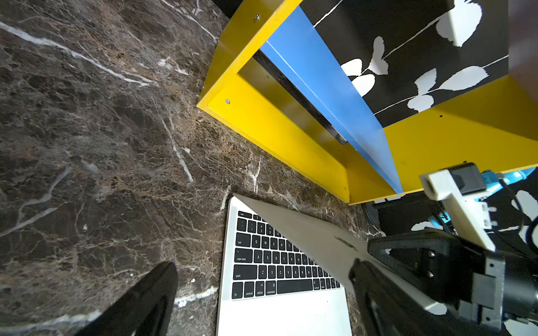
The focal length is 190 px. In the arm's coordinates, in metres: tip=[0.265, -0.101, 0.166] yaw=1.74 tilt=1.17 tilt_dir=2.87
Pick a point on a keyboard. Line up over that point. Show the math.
Keyboard: at (273, 270)
Spot straight below the gripper: (158, 274)
Gap right in the picture ≈ 0.161 m
Gap up in the picture ≈ 0.005 m
Picture right, in the arm's axes = (cos(yaw), sin(yaw)) = (cos(1.74), sin(1.74)) = (-0.168, 0.986)
Picture up, in the arm's axes = (-sin(yaw), cos(yaw)) = (-0.986, -0.168)
Move = gap right × picture right + gap up × picture up = 0.161 × (-0.168, 0.986) + 0.005 × (-0.986, -0.168) = (-0.032, 0.158) m
Goal = tip + move = (0.265, -0.101) + (-0.032, 0.158) = (0.233, 0.057) m
Length of the move = √((-0.032)² + 0.158²) = 0.161 m
Already lined up (within 0.02 m)? 0.161 ≥ 0.02, so no
